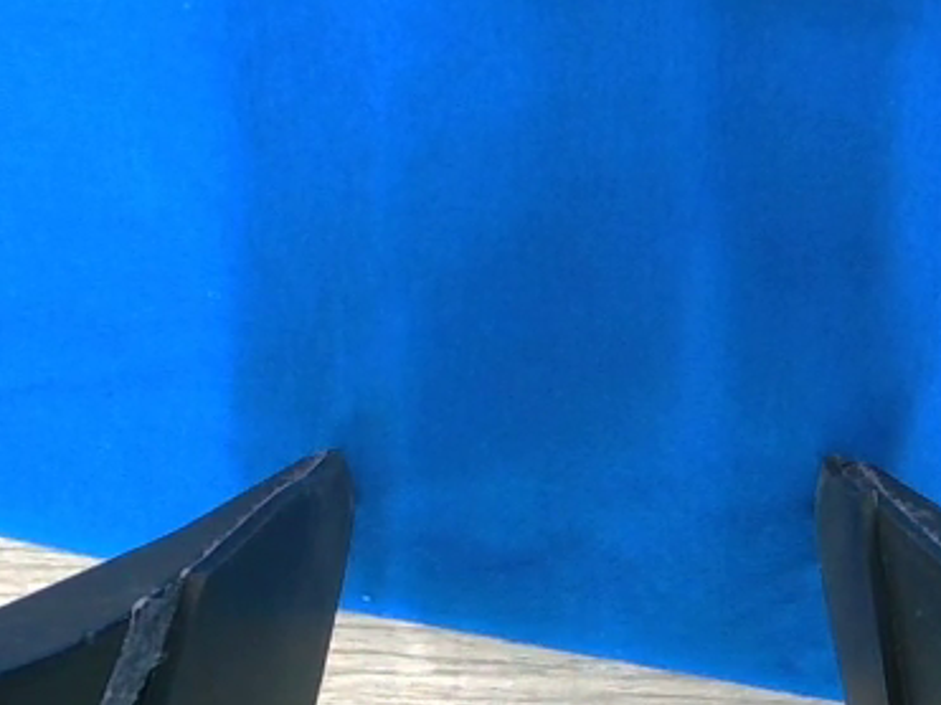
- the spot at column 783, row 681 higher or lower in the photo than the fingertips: lower
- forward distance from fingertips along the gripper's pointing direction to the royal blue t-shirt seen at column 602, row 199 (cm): 3.0
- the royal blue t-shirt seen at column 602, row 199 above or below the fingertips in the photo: above
